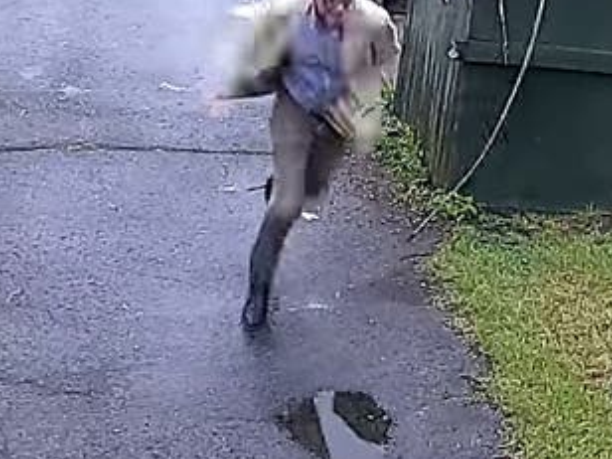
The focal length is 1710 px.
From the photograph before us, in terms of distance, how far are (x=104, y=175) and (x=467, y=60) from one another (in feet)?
6.48

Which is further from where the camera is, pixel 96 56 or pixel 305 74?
pixel 96 56

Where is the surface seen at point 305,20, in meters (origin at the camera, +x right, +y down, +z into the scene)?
(0.00, -0.79, 6.46)

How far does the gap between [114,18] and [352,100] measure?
527cm

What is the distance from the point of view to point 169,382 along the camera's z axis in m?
6.32

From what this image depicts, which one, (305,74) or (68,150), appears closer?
(305,74)

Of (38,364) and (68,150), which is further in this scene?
(68,150)

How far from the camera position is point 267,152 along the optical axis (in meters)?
8.92

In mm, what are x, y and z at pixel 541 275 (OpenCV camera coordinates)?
(1009, 196, 7330)

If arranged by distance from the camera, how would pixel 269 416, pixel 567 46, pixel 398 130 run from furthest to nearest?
pixel 398 130, pixel 567 46, pixel 269 416

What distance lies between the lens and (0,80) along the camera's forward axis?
9953 millimetres

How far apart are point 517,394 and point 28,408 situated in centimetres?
176

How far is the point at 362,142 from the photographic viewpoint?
6.71 metres

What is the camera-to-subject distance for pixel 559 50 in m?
7.62

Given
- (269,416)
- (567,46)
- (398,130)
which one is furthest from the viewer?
(398,130)

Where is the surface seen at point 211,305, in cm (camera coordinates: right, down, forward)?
(-39, 31, 701)

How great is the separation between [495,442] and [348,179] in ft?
8.98

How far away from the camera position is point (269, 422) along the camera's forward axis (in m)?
6.04

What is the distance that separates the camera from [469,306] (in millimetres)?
7008

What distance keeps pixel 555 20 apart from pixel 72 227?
7.75 feet

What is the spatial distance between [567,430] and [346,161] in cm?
296

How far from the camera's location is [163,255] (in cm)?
753

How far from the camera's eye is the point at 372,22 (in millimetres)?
6525
